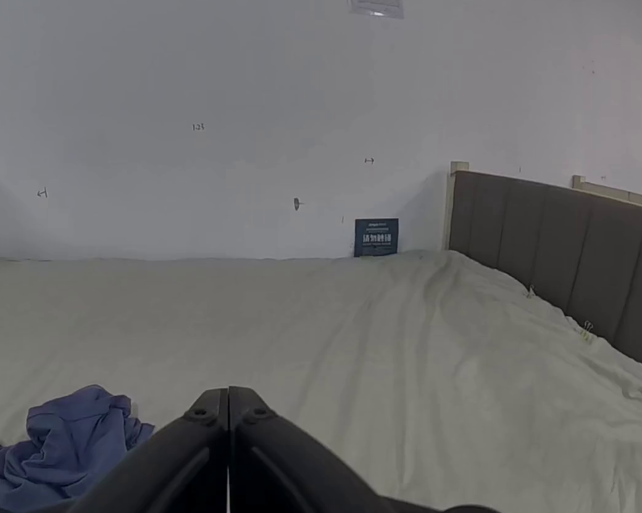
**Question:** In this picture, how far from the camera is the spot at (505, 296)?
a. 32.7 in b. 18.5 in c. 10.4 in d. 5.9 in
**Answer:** a. 32.7 in

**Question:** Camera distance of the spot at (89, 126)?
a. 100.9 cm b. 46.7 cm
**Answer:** a. 100.9 cm

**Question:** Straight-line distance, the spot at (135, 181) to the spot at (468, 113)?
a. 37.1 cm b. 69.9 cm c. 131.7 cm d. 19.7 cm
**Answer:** c. 131.7 cm

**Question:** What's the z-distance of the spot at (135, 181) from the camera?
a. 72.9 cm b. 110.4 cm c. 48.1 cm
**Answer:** b. 110.4 cm

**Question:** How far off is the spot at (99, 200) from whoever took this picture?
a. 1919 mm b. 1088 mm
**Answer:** b. 1088 mm

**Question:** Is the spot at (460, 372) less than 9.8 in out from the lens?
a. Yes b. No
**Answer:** b. No

